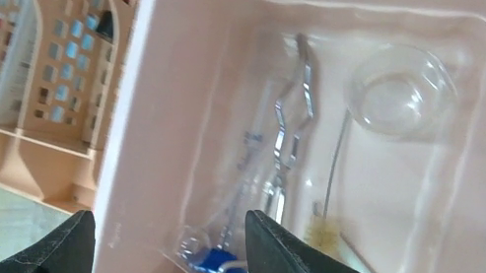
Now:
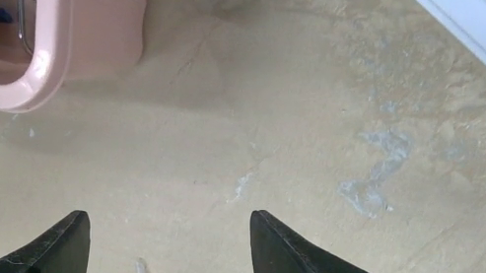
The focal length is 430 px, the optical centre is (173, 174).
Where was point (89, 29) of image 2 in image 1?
out of view
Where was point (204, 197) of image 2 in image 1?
out of view
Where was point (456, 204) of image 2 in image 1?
out of view
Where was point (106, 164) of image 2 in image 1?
out of view
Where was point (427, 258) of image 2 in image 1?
out of view
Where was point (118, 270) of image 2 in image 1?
out of view
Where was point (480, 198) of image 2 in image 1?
out of view
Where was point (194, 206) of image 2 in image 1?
out of view
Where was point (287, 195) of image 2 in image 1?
out of view
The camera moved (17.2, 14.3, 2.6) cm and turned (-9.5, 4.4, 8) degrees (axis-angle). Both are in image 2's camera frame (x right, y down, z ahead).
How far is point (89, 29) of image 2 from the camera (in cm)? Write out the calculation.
Same point in image 1: out of view, so can't triangulate
Estimated depth ≈ 22.2 cm
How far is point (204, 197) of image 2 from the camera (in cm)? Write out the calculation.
Same point in image 1: out of view, so can't triangulate
Estimated depth ≈ 32.7 cm
